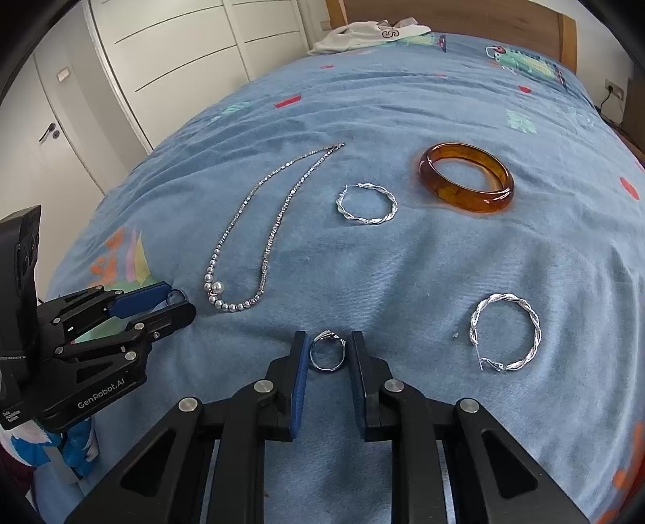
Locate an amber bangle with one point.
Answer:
(468,177)

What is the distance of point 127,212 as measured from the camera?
26.5 cm

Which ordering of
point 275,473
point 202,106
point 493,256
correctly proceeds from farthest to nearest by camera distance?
point 202,106, point 493,256, point 275,473

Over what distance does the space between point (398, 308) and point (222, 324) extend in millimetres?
99

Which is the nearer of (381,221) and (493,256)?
(493,256)

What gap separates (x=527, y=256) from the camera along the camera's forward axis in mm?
107

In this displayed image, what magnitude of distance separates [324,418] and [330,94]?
401 millimetres

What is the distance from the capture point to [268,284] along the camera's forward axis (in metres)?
0.142

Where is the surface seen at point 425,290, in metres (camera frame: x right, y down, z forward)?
(0.047, 0.007, 0.115)

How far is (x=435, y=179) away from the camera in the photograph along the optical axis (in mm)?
150

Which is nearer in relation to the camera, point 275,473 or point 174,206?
point 275,473

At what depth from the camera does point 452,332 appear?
101mm

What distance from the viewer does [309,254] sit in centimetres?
14.5

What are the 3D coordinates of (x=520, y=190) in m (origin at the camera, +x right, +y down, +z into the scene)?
(0.146, -0.065, 0.139)

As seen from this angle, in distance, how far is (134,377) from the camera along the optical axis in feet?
0.288

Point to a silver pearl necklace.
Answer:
(258,234)

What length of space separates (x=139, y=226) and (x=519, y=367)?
354 millimetres

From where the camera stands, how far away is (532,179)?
0.142 metres

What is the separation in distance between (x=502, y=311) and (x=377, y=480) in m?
0.095
